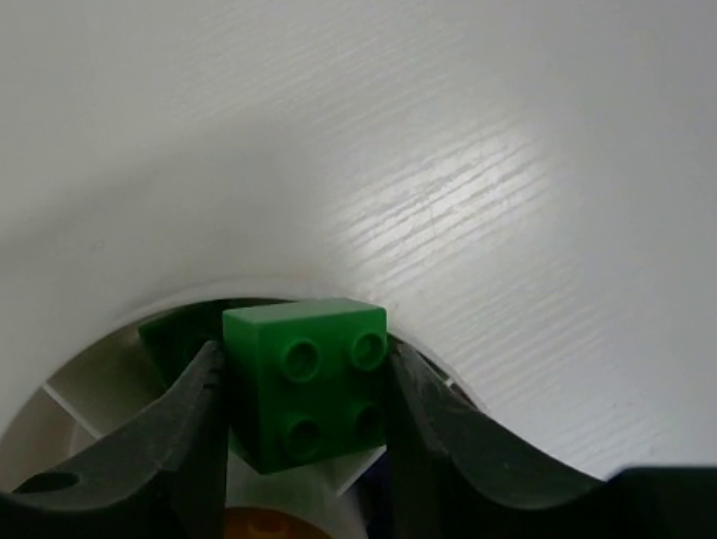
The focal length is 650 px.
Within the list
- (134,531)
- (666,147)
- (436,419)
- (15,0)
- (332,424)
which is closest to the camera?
(134,531)

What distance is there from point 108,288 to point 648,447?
225mm

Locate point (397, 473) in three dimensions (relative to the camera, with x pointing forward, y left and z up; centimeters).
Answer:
(12.0, -0.7, -3.7)

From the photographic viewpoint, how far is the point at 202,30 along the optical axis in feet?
0.800

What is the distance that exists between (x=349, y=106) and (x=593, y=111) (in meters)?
0.097

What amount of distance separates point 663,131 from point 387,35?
116 mm

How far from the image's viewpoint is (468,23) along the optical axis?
254 millimetres

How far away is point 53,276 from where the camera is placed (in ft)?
0.800

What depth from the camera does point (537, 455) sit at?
0.283 ft

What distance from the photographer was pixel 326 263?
0.254 metres

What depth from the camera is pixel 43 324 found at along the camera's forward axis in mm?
245

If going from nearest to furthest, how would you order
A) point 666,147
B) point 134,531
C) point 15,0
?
point 134,531, point 15,0, point 666,147

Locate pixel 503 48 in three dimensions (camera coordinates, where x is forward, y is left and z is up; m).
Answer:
(0.256, -0.056, 0.086)

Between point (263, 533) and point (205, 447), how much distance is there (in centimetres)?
4.2

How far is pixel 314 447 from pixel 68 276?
6.18 inches

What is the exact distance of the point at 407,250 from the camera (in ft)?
0.841

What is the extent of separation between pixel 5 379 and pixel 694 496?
0.262 m

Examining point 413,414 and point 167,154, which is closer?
point 413,414

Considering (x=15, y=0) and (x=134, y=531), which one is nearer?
(x=134, y=531)

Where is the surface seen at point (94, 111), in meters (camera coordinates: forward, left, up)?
(0.242, 0.101, 0.061)

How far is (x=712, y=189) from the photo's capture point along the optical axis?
10.53 inches

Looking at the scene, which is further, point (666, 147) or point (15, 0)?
point (666, 147)

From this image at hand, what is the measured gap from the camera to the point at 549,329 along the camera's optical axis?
0.866ft
